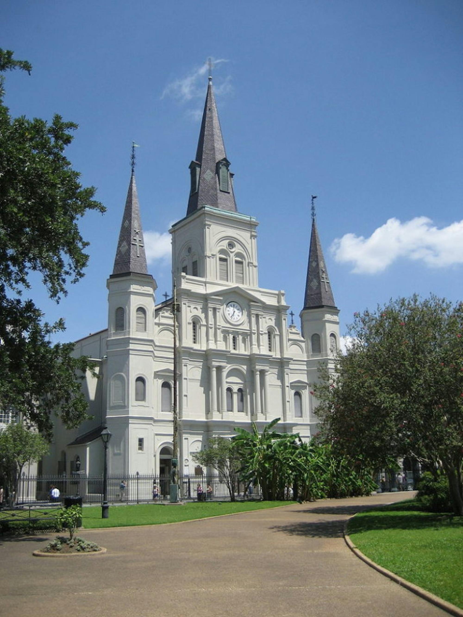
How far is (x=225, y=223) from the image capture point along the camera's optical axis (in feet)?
194

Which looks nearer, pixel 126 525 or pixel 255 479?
pixel 126 525

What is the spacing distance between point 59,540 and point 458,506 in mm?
13031

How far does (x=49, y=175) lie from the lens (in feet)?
59.0

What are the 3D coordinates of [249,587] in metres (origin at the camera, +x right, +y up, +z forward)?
(0.34, -5.16, 11.48)

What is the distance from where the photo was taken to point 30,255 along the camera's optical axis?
19609 millimetres

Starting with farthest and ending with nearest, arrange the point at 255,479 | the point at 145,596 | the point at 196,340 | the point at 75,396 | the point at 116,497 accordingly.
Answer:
the point at 196,340, the point at 116,497, the point at 255,479, the point at 75,396, the point at 145,596

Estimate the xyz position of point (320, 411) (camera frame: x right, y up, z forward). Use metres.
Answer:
(3.56, -4.12, 24.92)

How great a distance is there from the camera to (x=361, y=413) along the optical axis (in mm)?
20672

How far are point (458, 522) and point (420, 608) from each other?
1064 cm

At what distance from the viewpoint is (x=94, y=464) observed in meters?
48.3

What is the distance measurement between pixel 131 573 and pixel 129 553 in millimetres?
2998

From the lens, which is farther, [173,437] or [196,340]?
[196,340]

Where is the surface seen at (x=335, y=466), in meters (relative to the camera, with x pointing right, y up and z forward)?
(6.33, -9.64, 37.81)

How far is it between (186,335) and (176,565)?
39.6 m

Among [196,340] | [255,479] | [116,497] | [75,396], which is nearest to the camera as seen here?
[75,396]

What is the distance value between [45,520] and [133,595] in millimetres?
11321

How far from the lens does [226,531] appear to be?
827 inches

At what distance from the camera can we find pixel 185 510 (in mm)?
30156

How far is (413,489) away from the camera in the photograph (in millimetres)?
48031

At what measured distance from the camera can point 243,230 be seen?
6000cm

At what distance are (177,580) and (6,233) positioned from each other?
11152mm

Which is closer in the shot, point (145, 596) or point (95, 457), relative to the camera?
point (145, 596)
